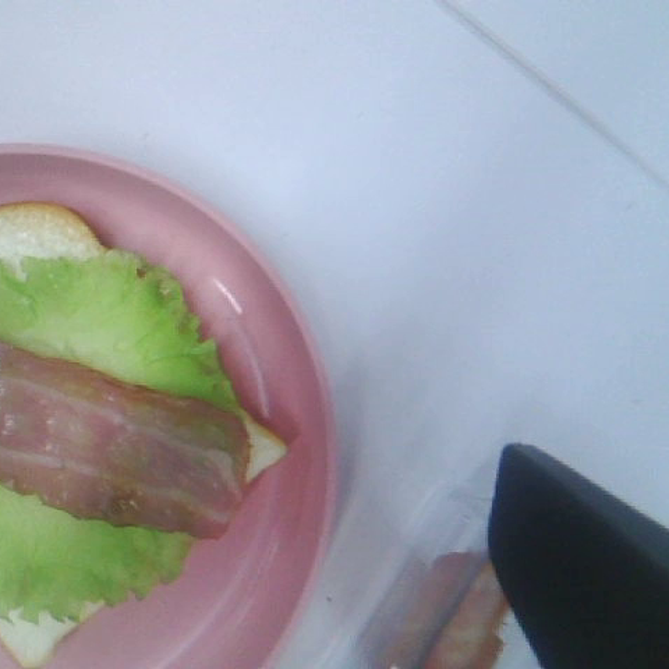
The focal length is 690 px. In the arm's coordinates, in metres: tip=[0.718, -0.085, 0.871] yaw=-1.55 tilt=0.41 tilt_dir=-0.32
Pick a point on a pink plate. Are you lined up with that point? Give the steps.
Pink plate: pixel (227, 613)
Where the gripper would land: (180, 412)
Error right in the picture ≈ 0.018 m
Error up in the picture ≈ -0.072 m
Picture right, in the arm's axes = (cos(yaw), sin(yaw)) = (cos(-1.55), sin(-1.55)) = (0.021, -1.000)
Picture up, in the arm's axes = (-sin(yaw), cos(yaw)) = (1.000, 0.021)
Move = error right · picture right + error up · picture up = 0.018 · (0.021, -1.000) + (-0.072) · (1.000, 0.021) = (-0.072, -0.020) m
New position = tip + move = (0.718, -0.085) + (-0.072, -0.020) = (0.646, -0.105) m
Distance to move = √((-0.072)² + (-0.020)²) = 0.075 m
Lined up (within 0.02 m)? 0.075 ≥ 0.02, so no
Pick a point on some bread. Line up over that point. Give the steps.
Bread: pixel (17, 230)
Where the gripper would land: (180, 412)
Error right in the picture ≈ -0.053 m
Error up in the picture ≈ 0.059 m
Picture right, in the arm's axes = (cos(yaw), sin(yaw)) = (cos(-1.55), sin(-1.55)) = (0.021, -1.000)
Picture up, in the arm's axes = (-sin(yaw), cos(yaw)) = (1.000, 0.021)
Move = error right · picture right + error up · picture up = -0.053 · (0.021, -1.000) + 0.059 · (1.000, 0.021) = (0.058, 0.054) m
New position = tip + move = (0.718, -0.085) + (0.058, 0.054) = (0.776, -0.031) m
Distance to move = √(0.058² + 0.054²) = 0.079 m
Lined up already (within 0.02 m)? 0.079 ≥ 0.02, so no
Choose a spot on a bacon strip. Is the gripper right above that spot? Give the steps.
Bacon strip: pixel (121, 453)
Where the gripper would land: (180, 412)
Error right in the picture ≈ -0.018 m
Error up in the picture ≈ -0.013 m
Picture right, in the arm's axes = (cos(yaw), sin(yaw)) = (cos(-1.55), sin(-1.55)) = (0.021, -1.000)
Picture up, in the arm's axes = (-sin(yaw), cos(yaw)) = (1.000, 0.021)
Move = error right · picture right + error up · picture up = -0.018 · (0.021, -1.000) + (-0.013) · (1.000, 0.021) = (-0.013, 0.018) m
New position = tip + move = (0.718, -0.085) + (-0.013, 0.018) = (0.705, -0.067) m
Distance to move = √((-0.013)² + 0.018²) = 0.022 m
Lined up (within 0.02 m)? 0.022 ≥ 0.02, so no
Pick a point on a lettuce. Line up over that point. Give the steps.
Lettuce: pixel (110, 312)
Where the gripper would land: (180, 412)
Error right in the picture ≈ -0.022 m
Error up in the picture ≈ 0.031 m
Picture right, in the arm's axes = (cos(yaw), sin(yaw)) = (cos(-1.55), sin(-1.55)) = (0.021, -1.000)
Picture up, in the arm's axes = (-sin(yaw), cos(yaw)) = (1.000, 0.021)
Move = error right · picture right + error up · picture up = -0.022 · (0.021, -1.000) + 0.031 · (1.000, 0.021) = (0.031, 0.023) m
New position = tip + move = (0.718, -0.085) + (0.031, 0.023) = (0.749, -0.062) m
Distance to move = √(0.031² + 0.023²) = 0.039 m
Lined up already (within 0.02 m)? 0.039 ≥ 0.02, so no
